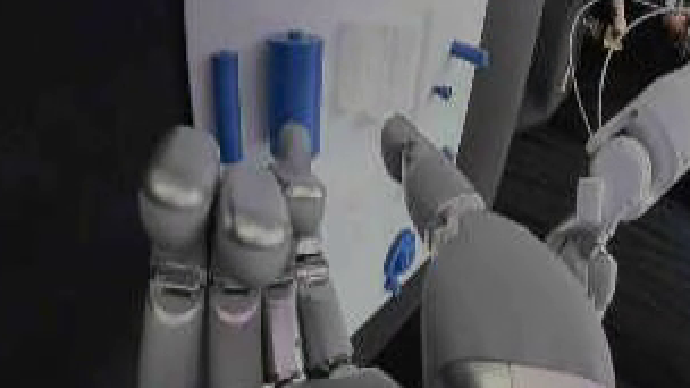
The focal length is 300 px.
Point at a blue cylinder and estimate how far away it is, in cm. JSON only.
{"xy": [296, 60], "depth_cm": 15.9}
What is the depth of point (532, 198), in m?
1.715
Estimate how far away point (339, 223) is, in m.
0.286
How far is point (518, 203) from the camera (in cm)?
167.8
